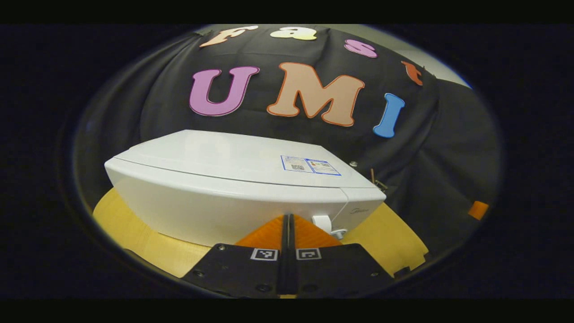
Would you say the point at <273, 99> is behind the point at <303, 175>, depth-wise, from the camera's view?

yep

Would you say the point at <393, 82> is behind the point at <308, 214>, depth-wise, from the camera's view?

yep

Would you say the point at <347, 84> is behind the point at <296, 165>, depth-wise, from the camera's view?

yep

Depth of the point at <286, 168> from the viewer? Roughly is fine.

191 millimeters

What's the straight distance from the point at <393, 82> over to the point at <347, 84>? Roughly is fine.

252 millimeters

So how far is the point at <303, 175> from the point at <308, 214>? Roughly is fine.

58 millimeters

